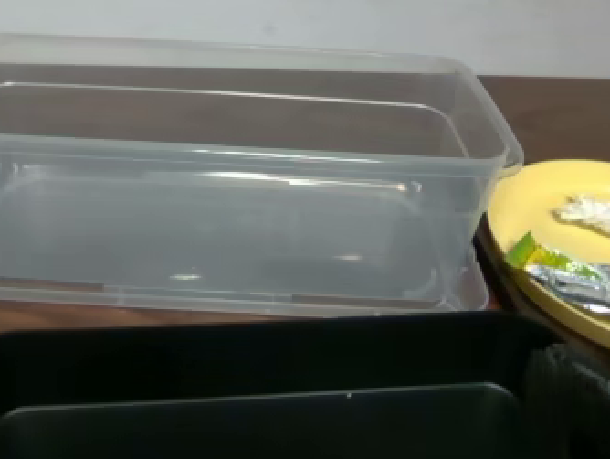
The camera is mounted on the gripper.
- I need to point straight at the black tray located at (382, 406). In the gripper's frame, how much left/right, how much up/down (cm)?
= right by 6.0 and down by 14.8
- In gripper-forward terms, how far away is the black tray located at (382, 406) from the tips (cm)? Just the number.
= 12.9
